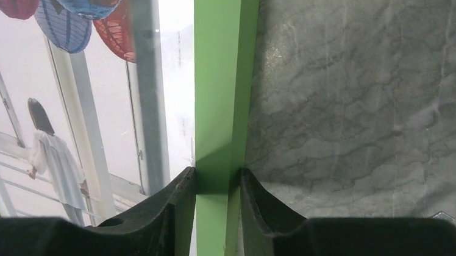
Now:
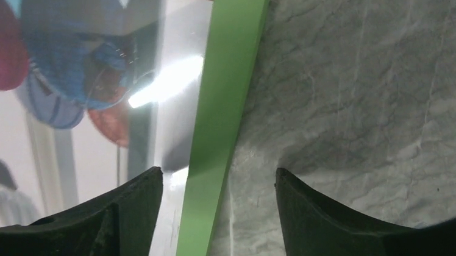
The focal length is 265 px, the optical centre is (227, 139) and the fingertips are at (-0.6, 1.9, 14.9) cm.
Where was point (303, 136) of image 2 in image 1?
[290, 100]
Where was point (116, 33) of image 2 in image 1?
out of view
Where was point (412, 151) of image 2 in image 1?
[427, 117]
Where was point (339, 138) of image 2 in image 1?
[332, 101]
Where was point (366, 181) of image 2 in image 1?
[368, 157]
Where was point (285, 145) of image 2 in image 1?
[271, 111]
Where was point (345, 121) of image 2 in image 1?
[337, 80]
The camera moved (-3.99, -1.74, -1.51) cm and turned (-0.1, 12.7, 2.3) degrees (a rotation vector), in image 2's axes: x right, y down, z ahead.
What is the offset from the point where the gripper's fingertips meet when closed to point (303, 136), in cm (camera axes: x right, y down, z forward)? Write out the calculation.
Same point in image 1: (290, 100)
Lens distortion: small
With the camera's turn undone = (290, 100) rotated by (0.1, -12.7, -2.3) degrees = (229, 99)
Shift in x = 229 − 303 = -74 px
Pixels from centre = 229 − 227 = 2 px
Depth = (focal length × move right − pixels from centre × move ahead) / shift = (265 × (-3.99) − 2 × (-1.51)) / (-74) = (-1057.35 − (-3.02)) / (-74) = -1054.33 / (-74) = 14.2 cm
Right of the camera = (x − centre x) × depth / focal length = (303 − 227) × 14.2 / 265 = 4.1 cm
Down from the camera = (y − centre y) × depth / focal length = (136 − 139) × 14.2 / 265 = -0.2 cm
Offset = (right, down, depth) − fingertips = (4.1, -0.2, 14.2) − (-0.6, 1.9, 14.9) = (4.7, -2.1, -0.7) cm
If I closed now, would that point be between the fingertips? maybe
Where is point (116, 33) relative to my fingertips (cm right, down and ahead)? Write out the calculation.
Same point in image 1: out of view, so can't triangulate
Depth ≈ 13.1 cm
Right of the camera = (x − centre x) × depth / focal length = (116 − 227) × 13.1 / 265 = -5.5 cm
Down from the camera = (y − centre y) × depth / focal length = (33 − 139) × 13.1 / 265 = -5.2 cm
Offset = (right, down, depth) − fingertips = (-5.5, -5.2, 13.1) − (-0.6, 1.9, 14.9) = (-4.9, -7.1, -1.8) cm
If I closed now, would that point be between the fingertips? no
